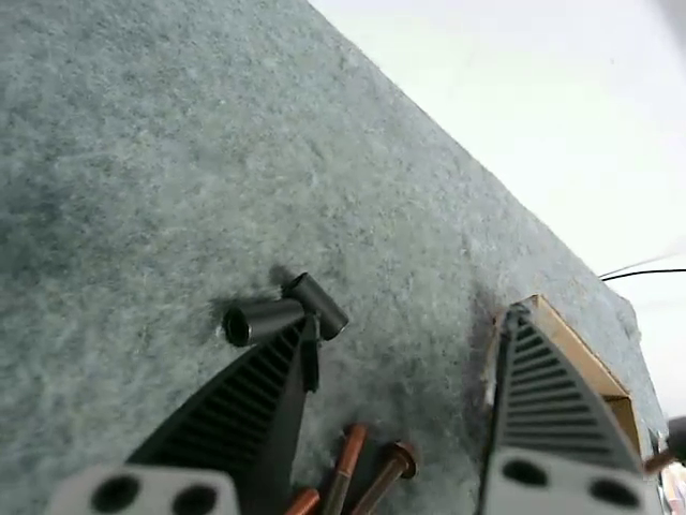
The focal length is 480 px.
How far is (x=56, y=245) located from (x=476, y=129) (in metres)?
0.409

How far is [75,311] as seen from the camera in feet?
0.548

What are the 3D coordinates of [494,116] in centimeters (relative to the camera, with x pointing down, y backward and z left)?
(-13.9, -47.1, -14.8)

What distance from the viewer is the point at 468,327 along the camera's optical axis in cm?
35.4

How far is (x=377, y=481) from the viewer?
8.80 inches

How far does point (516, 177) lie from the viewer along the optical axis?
0.530 m

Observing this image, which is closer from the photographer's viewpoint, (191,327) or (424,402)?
(191,327)

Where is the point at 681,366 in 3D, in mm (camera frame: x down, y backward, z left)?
(190, -856, -601)

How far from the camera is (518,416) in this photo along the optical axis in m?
0.093

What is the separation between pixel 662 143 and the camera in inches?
19.28

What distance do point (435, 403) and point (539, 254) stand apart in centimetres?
30.7

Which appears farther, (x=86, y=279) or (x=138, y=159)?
(x=138, y=159)

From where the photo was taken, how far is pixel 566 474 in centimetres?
7.5

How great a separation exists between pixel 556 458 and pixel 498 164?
474mm

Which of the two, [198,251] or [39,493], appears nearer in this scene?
[39,493]

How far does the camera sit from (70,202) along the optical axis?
0.181 metres

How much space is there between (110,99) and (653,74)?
451 millimetres

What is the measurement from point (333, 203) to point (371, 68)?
179 millimetres

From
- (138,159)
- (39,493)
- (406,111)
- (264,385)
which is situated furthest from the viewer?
(406,111)

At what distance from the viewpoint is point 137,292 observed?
18.5 cm

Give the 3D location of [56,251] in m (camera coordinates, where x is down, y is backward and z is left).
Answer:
(-0.003, -0.170, 0.100)

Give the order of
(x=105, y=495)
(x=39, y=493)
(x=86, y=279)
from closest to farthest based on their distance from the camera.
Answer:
(x=105, y=495) → (x=39, y=493) → (x=86, y=279)

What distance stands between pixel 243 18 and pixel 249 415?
0.948 feet
